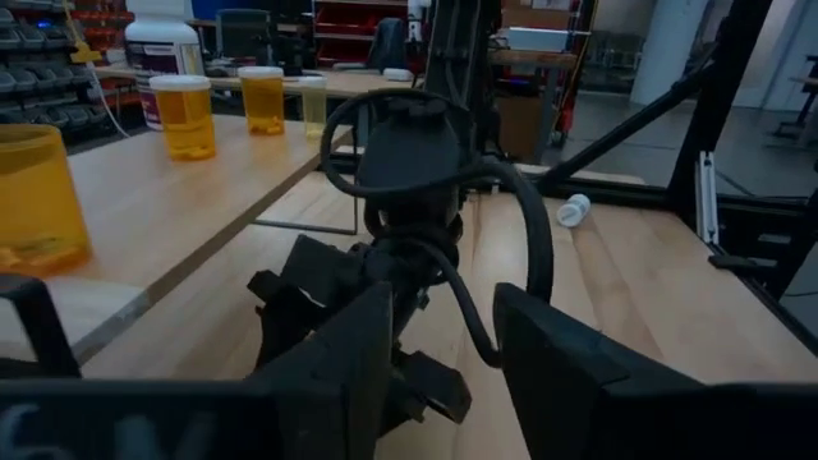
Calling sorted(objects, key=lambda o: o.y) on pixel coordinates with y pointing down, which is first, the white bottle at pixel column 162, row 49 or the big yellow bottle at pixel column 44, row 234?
The white bottle
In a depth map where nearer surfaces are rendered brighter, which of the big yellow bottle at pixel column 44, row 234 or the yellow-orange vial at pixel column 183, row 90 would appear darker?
The yellow-orange vial
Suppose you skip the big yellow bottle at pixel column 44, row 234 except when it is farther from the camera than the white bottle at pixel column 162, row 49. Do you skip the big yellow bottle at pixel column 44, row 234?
Yes
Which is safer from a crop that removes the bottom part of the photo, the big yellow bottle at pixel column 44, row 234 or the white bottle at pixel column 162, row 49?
The white bottle
